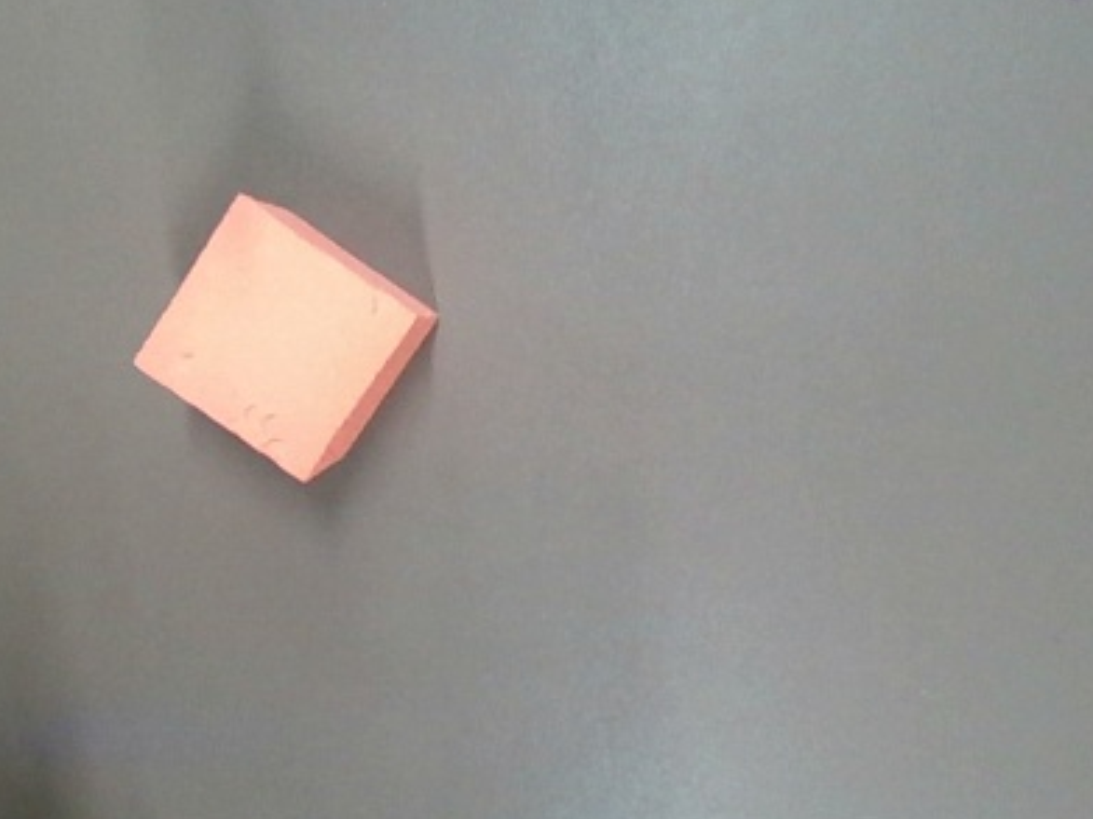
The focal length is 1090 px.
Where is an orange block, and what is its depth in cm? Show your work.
Location: (286, 336)
Opposite edges: (223, 423), (342, 251)
Apparent size = √((342 - 223)² + (423 - 251)²) = 209 px
Actual size ≈ 6.1 cm
Depth = focal length × actual size / apparent size = 1090 × 6.1 / 209 = 31.8 cm
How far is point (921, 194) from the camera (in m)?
0.345
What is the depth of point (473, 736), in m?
0.399
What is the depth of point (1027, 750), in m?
0.383
